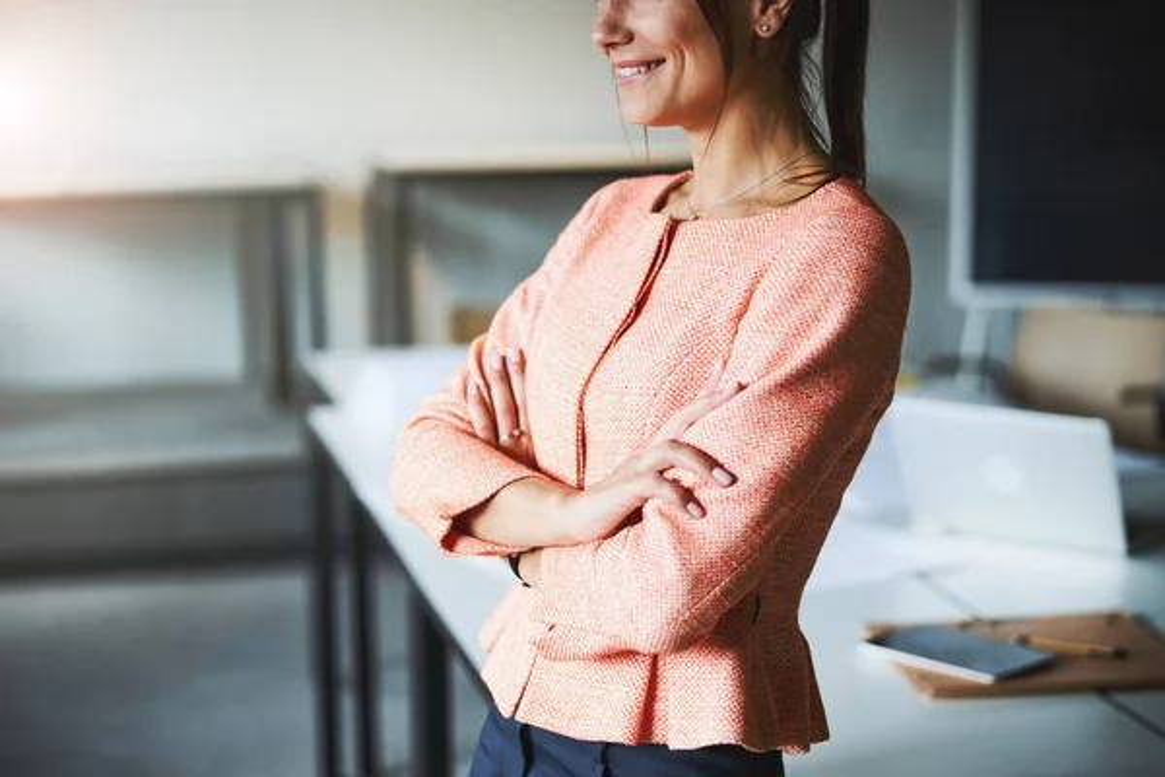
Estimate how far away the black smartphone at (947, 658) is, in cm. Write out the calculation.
Edge pixels: (863, 642), (1054, 657)
Actual size across the view ≈ 18.0 cm
Size in the image = √((1054 - 863)² + (657 - 642)²) = 192 px
Focal length ≈ 1400 px
Depth = focal length · actual size / size in the image = 1400 · 18.0 / 192 = 131.2 cm
